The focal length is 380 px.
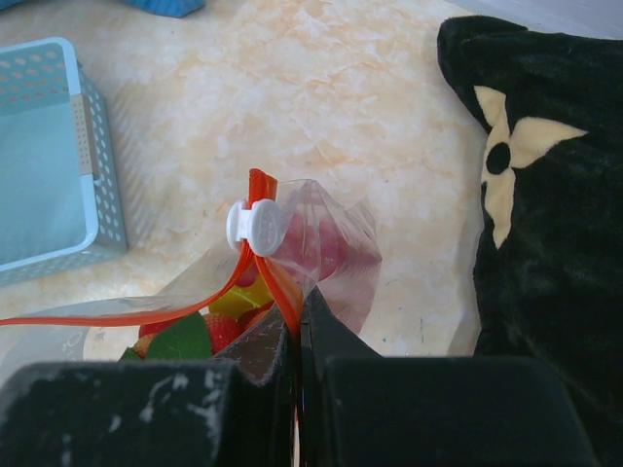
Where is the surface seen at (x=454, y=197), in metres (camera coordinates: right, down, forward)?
(0.153, -0.041, 0.407)

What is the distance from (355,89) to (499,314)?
0.921ft

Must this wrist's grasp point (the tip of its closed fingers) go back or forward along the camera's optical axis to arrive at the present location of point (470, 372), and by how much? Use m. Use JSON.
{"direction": "back", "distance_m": 0.116}

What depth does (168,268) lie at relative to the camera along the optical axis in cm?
39.3

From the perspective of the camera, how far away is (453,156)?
1.368ft

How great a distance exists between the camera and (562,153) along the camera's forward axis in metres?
0.279

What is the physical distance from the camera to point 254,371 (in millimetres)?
68

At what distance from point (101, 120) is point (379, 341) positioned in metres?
0.366

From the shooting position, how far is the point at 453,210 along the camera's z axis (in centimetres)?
40.5

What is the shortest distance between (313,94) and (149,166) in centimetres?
19.9

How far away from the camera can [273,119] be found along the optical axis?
426mm

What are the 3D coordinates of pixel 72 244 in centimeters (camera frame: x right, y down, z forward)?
(-24.9, 0.8, 39.3)

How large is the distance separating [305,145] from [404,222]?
136mm

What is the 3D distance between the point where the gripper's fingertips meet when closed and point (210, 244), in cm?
26.9

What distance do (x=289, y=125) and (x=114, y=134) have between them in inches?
7.71

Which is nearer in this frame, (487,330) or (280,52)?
(487,330)

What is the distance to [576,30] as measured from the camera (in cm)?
45.2

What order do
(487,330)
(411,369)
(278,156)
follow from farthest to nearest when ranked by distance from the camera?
(278,156) → (487,330) → (411,369)

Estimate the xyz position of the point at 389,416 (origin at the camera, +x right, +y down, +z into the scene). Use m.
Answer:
(0.006, 0.015, 0.031)

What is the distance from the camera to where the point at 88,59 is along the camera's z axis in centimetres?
44.0

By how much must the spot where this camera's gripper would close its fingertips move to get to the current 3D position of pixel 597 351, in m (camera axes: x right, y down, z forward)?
(0.187, 0.054, 0.093)

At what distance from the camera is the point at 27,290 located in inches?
15.30

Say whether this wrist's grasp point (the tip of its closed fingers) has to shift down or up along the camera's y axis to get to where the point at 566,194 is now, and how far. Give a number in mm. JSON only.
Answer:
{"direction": "up", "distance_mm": 51}

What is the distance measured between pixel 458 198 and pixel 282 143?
0.200m

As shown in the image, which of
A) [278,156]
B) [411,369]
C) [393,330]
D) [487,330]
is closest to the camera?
[411,369]

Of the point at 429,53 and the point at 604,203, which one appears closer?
the point at 604,203

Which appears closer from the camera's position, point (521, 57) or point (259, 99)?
point (521, 57)
